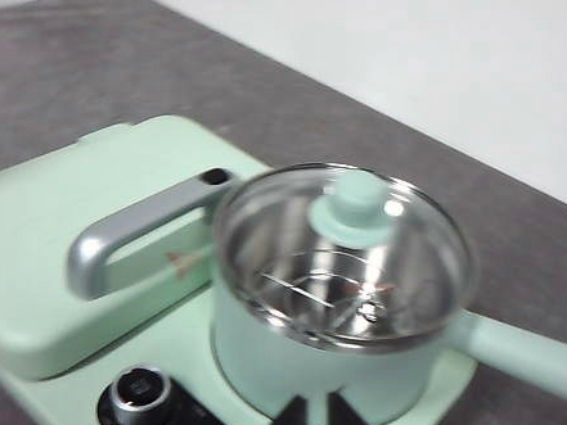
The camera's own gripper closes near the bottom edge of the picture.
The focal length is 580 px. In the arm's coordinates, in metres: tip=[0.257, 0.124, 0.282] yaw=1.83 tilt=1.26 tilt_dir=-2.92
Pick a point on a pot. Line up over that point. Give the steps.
Pot: at (280, 356)
Spot straight below the gripper: below the image
Offset right in the image ≈ -0.004 m
Offset up in the image ≈ 0.138 m
Image right, in the arm's axes = (cos(yaw), sin(yaw)) = (cos(1.83), sin(1.83)) = (-0.256, 0.967)
Image up, in the arm's axes = (-sin(yaw), cos(yaw)) = (-0.967, -0.256)
Move = offset right × image right + offset up × image up = -0.004 × (-0.256, 0.967) + 0.138 × (-0.967, -0.256) = (-0.132, -0.039) m
Target = tip + move = (0.257, 0.124) + (-0.132, -0.039) = (0.125, 0.085) m
Distance to move = √((-0.132)² + (-0.039)²) = 0.138 m
Already lined up (within 0.02 m)? 0.138 ≥ 0.02, so no
